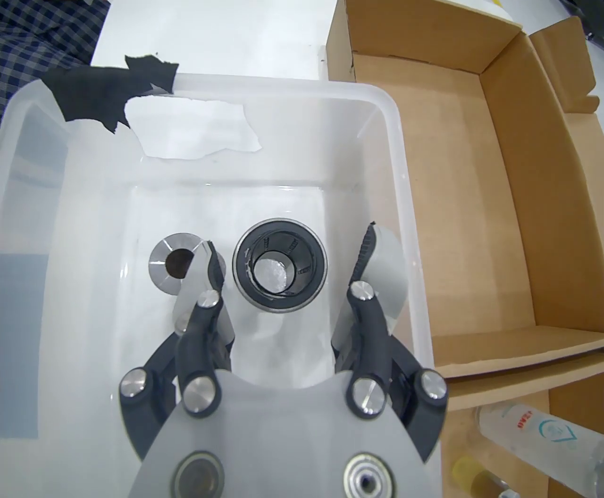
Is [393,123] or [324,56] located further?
[324,56]

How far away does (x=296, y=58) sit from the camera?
244 mm

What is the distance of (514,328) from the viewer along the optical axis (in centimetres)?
20.1

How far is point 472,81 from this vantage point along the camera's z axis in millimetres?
262

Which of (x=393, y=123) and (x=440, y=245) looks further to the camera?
(x=440, y=245)

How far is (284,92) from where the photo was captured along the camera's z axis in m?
0.12

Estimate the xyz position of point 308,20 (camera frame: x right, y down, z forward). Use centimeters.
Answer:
(1.9, -26.7, 25.9)

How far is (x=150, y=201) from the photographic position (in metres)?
0.19

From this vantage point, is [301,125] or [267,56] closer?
[301,125]

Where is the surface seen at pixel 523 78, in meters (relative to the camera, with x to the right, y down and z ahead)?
(0.252, -0.177, 0.216)

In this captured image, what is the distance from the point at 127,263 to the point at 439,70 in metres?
0.40

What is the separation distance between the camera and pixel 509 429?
150 mm

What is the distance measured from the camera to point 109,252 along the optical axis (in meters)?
0.18

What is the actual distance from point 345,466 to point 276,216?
173mm

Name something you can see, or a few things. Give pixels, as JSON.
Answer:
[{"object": "black ring-shaped bearing", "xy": [280, 270]}, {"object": "small bottle", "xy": [532, 428]}, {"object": "clear plastic bin", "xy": [395, 155]}]

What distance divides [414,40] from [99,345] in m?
0.42

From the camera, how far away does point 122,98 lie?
11.1 cm

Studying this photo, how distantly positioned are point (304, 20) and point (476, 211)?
0.30 meters
